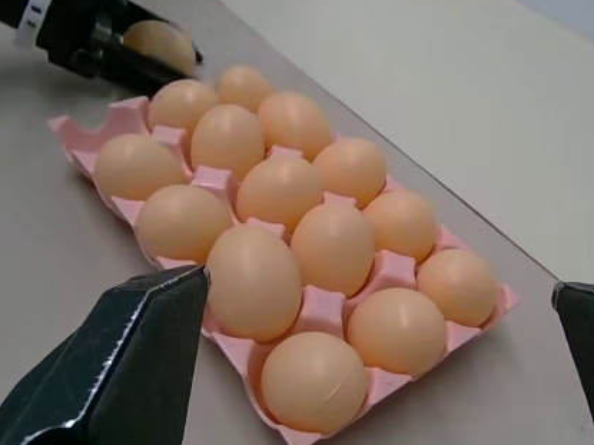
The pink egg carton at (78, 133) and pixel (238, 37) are 22 centimeters apart.
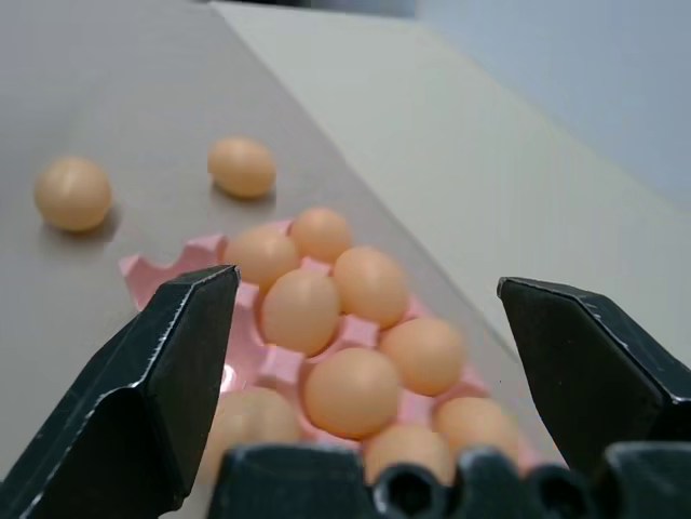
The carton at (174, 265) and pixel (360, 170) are 21 centimeters apart.
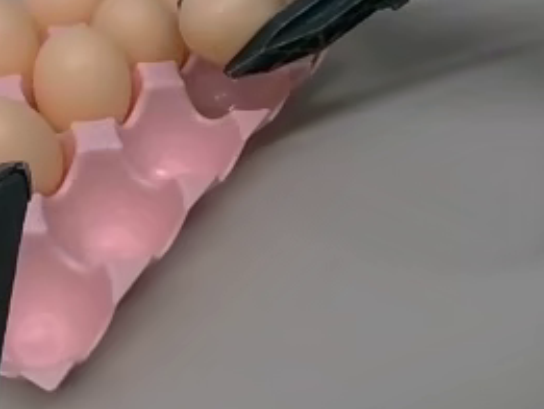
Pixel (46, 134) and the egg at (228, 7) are 8 centimeters apart.
